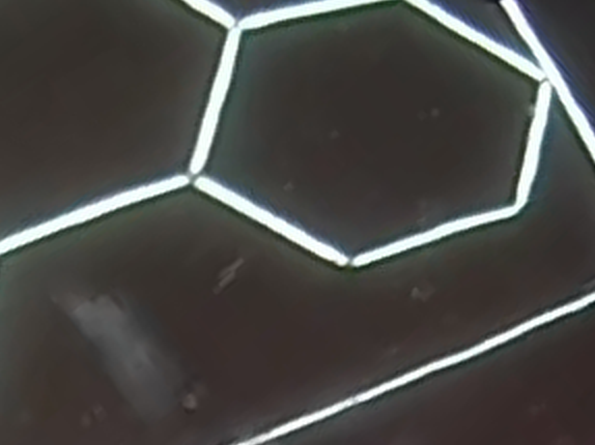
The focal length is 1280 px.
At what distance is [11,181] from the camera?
1.620 meters

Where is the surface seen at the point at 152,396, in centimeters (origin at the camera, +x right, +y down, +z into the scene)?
(-5.1, 6.2, 46.8)

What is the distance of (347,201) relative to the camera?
61.97 inches

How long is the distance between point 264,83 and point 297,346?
0.322m

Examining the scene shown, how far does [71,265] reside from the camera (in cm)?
143.6

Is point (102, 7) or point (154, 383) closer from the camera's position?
point (154, 383)

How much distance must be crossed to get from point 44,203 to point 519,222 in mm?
586

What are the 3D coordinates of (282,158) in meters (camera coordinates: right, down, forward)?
(-0.017, -0.079, 1.574)

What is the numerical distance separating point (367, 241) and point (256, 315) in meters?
0.193

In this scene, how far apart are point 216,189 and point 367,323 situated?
9.02 inches

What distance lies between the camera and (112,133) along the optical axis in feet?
5.260

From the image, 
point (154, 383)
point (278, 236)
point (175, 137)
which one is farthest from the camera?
point (175, 137)

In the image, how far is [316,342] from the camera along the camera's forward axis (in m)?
1.463

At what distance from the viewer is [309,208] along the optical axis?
1586 mm

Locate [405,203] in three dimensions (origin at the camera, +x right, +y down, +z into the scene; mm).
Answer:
(131, -23, 1557)

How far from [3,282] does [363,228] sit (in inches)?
16.65

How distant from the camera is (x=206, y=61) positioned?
1.554 meters

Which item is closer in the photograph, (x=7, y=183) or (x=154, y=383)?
(x=154, y=383)

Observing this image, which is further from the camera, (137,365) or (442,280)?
(442,280)

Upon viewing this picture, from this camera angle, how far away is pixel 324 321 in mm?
1459

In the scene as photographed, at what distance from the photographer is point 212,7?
1543 millimetres

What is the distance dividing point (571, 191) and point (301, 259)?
32.1 cm

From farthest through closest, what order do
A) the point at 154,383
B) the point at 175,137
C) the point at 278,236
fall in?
the point at 175,137
the point at 278,236
the point at 154,383
